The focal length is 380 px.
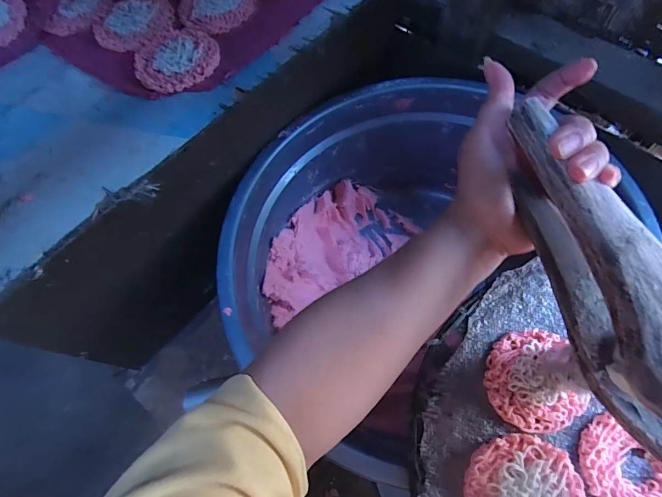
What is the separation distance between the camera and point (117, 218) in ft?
1.101

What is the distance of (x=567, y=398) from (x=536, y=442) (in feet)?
0.140

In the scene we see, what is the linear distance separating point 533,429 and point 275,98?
37.6 cm

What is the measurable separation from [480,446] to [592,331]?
126mm

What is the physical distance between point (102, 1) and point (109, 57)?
0.085m

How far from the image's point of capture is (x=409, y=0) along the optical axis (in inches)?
22.45

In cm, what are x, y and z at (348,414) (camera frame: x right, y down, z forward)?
(1.1, 10.0, 22.3)

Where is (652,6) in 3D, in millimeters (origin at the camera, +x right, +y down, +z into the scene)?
(384, -287, 446)

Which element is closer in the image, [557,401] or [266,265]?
[557,401]

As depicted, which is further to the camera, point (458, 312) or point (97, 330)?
point (97, 330)

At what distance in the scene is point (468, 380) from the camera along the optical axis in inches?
11.67

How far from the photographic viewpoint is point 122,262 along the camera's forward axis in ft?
1.221

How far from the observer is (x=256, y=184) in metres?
0.409

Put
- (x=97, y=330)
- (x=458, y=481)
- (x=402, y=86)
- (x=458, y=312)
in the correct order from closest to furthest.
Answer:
(x=458, y=481) < (x=458, y=312) < (x=97, y=330) < (x=402, y=86)

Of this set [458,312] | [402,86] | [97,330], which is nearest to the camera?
[458,312]

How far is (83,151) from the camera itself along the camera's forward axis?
0.361 meters

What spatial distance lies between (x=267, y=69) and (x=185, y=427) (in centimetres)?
32.6

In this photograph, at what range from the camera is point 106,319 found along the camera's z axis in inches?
15.72

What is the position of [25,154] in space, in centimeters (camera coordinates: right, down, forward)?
(-27.7, -8.4, 36.1)

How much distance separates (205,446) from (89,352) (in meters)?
0.292

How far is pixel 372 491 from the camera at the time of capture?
0.426m

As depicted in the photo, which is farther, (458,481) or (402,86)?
(402,86)

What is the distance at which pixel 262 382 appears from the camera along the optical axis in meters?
0.213
